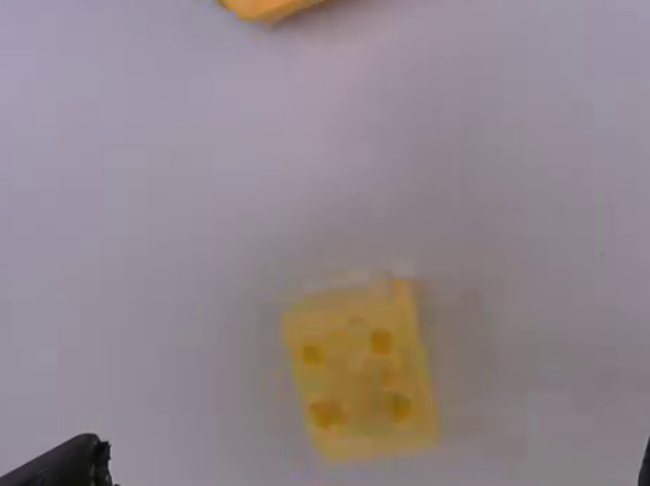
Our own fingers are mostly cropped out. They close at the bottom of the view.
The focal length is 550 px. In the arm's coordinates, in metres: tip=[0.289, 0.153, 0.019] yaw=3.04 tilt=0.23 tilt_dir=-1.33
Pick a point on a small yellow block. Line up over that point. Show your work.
Small yellow block: at (358, 369)
Going straight down, the gripper lands at: (388, 376)
Gap right in the picture ~ -0.007 m
Gap up in the picture ~ 0.001 m
Picture right, in the arm's axes = (cos(yaw), sin(yaw)) = (cos(3.04), sin(3.04)) = (-0.995, 0.101)
Picture up, in the arm's axes = (-sin(yaw), cos(yaw)) = (-0.101, -0.995)
Move = gap right * picture right + gap up * picture up = -0.007 * (-0.995, 0.101) + 0.001 * (-0.101, -0.995) = (0.007, -0.002) m
Goal = tip + move = (0.289, 0.153) + (0.007, -0.002) = (0.296, 0.151) m
Distance to move = sqrt(0.007**2 + (-0.002)**2) = 0.007 m
Lined up already (within 0.02 m)? 0.007 < 0.02, so yes
